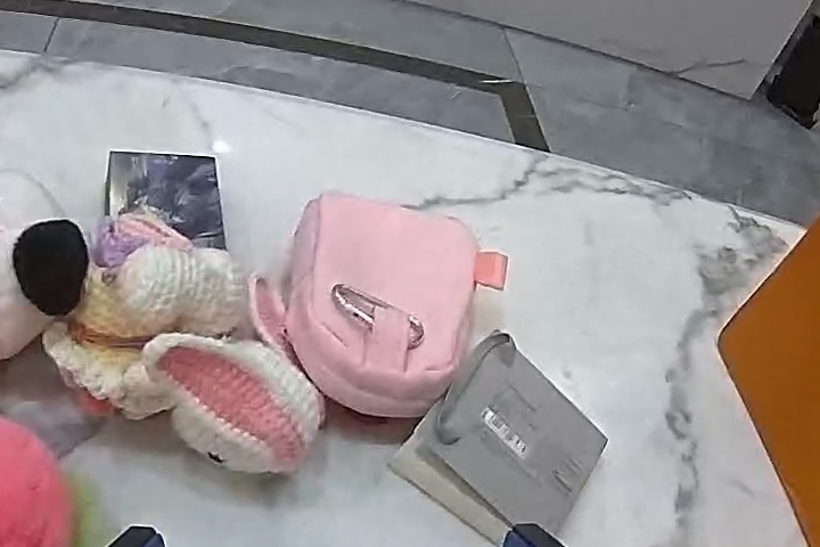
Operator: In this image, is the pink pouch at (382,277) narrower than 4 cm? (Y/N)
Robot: N.
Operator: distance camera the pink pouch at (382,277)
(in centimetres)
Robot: 39.6
